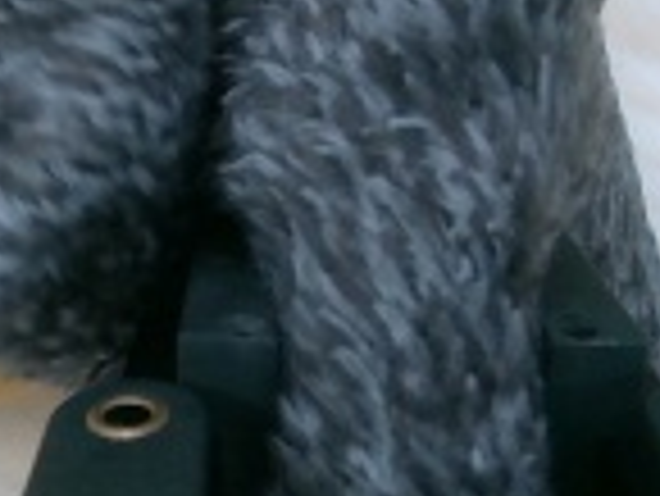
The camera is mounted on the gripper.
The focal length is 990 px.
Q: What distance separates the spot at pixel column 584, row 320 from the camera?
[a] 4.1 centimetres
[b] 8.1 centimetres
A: b
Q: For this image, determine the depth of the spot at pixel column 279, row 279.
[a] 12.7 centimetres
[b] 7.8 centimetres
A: b
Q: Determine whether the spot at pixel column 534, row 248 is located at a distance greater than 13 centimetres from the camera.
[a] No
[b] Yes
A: a
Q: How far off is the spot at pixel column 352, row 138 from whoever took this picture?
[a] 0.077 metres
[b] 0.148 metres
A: a
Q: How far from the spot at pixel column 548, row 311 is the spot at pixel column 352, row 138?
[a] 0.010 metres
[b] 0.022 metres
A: b
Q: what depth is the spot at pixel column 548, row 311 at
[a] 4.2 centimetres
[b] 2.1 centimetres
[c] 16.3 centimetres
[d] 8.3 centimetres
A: d
